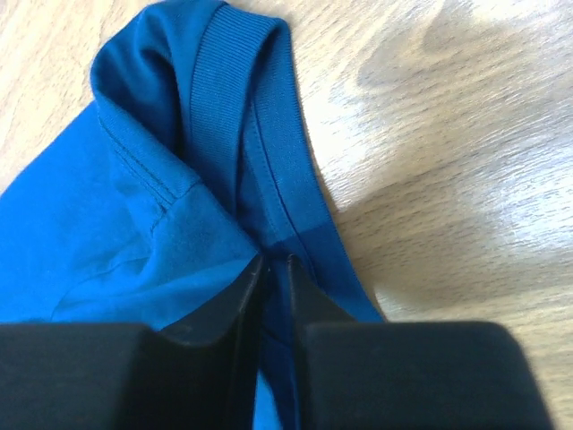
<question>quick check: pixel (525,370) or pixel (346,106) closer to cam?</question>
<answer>pixel (525,370)</answer>
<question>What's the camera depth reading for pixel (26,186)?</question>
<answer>~20.7 cm</answer>
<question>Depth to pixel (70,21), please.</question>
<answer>~15.9 cm</answer>
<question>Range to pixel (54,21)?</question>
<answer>~16.3 cm</answer>
